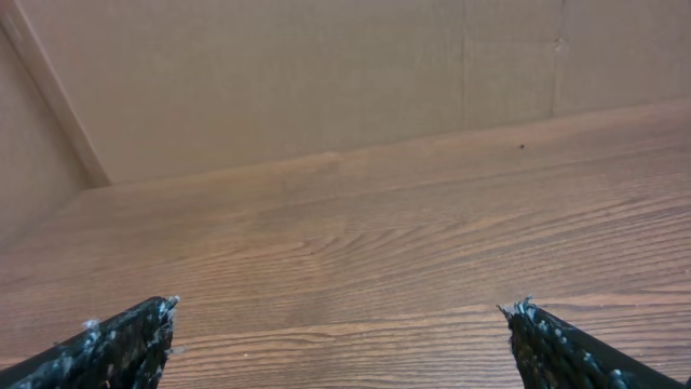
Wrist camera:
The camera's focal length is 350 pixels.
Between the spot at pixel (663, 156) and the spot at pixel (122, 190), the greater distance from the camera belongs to the spot at pixel (122, 190).
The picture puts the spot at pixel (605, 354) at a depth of 6.5cm.
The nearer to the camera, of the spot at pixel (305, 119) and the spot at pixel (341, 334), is the spot at pixel (341, 334).
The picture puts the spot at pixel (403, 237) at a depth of 38.2cm.
